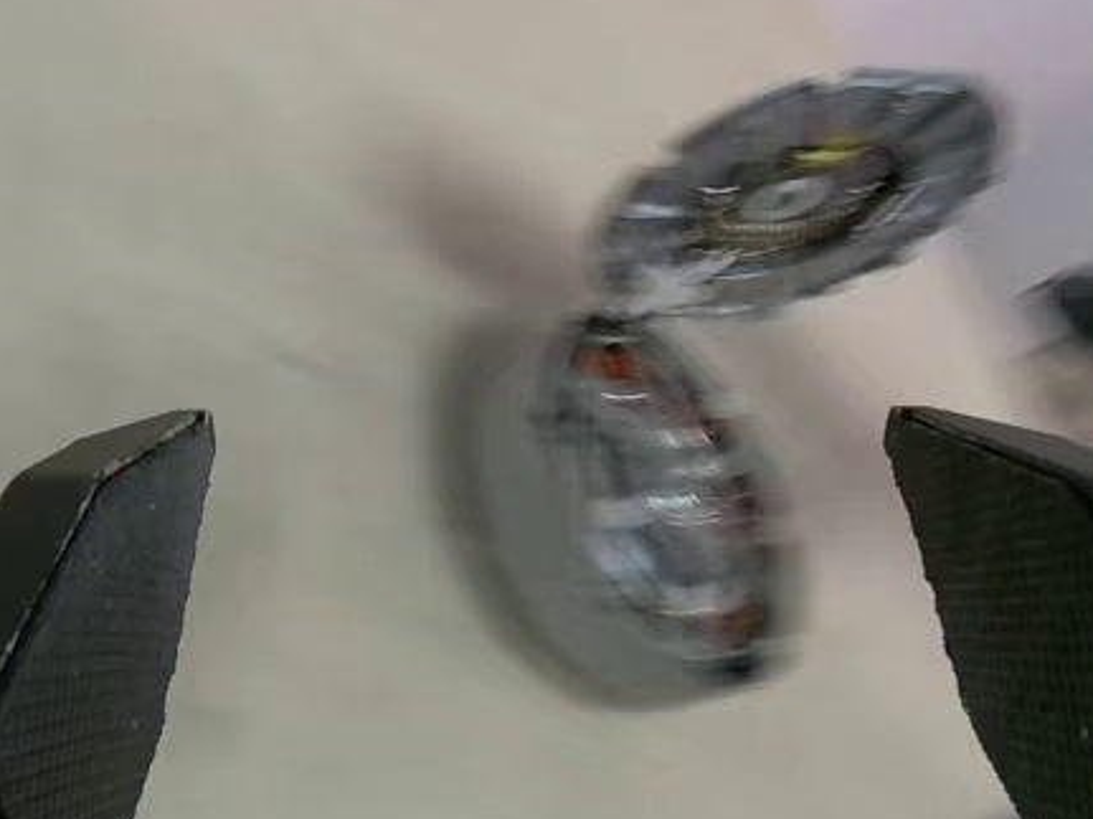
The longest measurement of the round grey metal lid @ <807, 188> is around 0.09 m.
